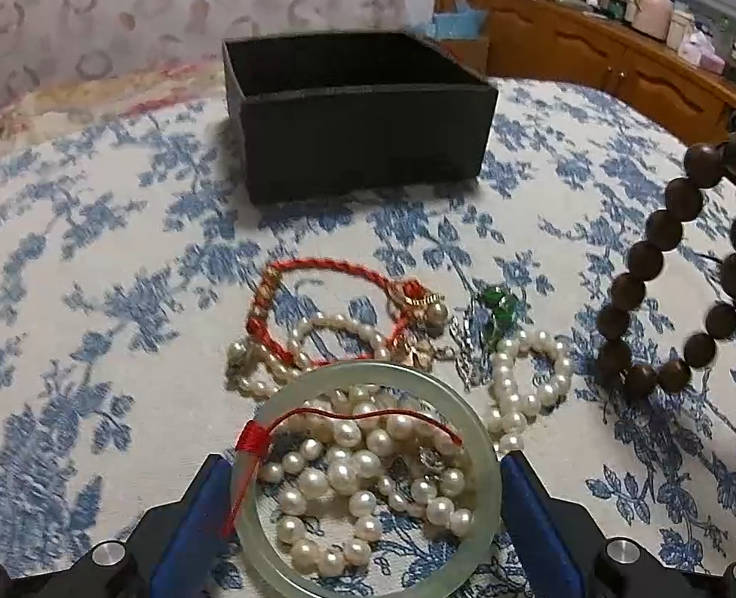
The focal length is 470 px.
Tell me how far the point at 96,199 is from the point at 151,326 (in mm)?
113

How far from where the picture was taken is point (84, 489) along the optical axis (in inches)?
4.53

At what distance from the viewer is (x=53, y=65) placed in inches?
56.29

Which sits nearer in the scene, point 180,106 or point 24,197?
point 24,197

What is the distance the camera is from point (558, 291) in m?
0.19

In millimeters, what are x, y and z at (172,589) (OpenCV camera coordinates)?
(-35, 50, 65)

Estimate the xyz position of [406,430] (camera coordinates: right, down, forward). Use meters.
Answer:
(0.011, 0.036, 0.123)

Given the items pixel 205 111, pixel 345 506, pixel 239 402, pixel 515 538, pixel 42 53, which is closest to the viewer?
pixel 515 538

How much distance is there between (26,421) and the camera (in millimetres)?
128

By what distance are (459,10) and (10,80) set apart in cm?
196.2

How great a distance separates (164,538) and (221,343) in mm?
92

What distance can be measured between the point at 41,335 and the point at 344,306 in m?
0.13

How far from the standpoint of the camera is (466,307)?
0.18m

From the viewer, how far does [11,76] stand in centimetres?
134.6

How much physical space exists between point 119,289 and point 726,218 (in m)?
0.39

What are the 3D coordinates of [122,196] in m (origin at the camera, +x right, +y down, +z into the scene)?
(-0.134, -0.059, 0.226)

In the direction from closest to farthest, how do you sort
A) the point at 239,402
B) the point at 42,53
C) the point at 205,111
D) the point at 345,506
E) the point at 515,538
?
the point at 515,538 < the point at 345,506 < the point at 239,402 < the point at 205,111 < the point at 42,53

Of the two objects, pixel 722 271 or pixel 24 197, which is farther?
pixel 24 197

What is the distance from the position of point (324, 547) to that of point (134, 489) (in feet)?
0.20

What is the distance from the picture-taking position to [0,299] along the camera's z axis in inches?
6.62

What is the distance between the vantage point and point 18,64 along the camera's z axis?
4.371ft

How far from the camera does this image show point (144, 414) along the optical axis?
5.38 inches
